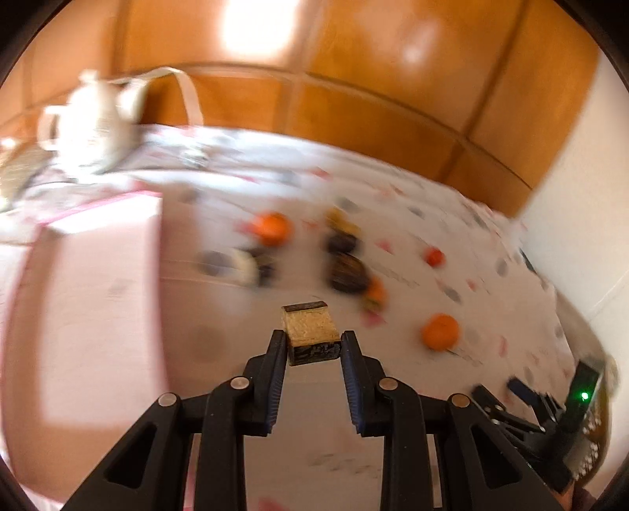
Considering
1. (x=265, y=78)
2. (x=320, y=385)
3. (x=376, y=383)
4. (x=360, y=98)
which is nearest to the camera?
(x=376, y=383)

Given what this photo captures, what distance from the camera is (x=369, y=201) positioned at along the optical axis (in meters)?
0.368

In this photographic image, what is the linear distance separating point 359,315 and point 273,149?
33.1cm

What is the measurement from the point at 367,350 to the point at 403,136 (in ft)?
1.425

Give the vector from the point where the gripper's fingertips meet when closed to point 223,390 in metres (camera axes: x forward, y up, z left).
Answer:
(-0.062, -0.003, 0.029)

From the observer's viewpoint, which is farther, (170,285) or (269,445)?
(170,285)

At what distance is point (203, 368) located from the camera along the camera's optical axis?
161mm

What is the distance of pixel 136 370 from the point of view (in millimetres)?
138

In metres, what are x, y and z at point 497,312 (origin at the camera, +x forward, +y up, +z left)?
(0.307, -0.063, -0.303)

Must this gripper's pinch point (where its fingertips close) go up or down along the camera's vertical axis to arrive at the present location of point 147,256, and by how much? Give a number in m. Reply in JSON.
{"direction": "up", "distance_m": 0.052}

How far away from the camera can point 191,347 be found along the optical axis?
168 mm

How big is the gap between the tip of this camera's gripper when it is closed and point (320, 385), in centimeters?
7.3

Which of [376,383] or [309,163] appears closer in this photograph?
[376,383]

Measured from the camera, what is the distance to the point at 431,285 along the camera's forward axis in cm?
29.8

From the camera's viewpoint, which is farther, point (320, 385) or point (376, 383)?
point (320, 385)

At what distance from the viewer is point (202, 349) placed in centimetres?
17.0

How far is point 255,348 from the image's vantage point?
184 millimetres

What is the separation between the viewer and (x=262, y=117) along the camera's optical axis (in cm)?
38.2

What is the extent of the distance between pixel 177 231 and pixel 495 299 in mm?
479

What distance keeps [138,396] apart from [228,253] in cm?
16.3

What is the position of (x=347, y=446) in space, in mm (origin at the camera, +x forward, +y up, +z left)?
(149, -133, -27)

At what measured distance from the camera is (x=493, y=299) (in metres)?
0.323

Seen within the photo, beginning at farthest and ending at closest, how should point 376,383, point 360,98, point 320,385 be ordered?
point 360,98
point 320,385
point 376,383

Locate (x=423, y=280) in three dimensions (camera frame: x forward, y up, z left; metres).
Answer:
(0.301, -0.009, -0.151)

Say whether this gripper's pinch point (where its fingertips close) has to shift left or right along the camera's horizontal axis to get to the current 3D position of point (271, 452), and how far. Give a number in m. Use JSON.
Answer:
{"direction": "left", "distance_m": 0.028}

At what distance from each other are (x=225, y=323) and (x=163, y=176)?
24.4 cm

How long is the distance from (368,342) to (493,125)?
1.876 ft
